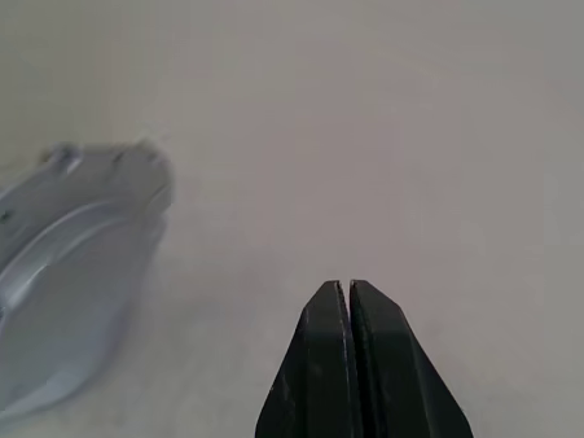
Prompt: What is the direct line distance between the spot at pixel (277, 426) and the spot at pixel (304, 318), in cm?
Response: Roughly 2.0 cm

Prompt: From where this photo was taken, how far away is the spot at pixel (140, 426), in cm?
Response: Roughly 20.4 cm

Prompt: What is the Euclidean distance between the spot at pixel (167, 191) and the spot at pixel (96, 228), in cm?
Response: Roughly 2.8 cm

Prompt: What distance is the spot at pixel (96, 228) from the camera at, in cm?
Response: Roughly 14.6 cm

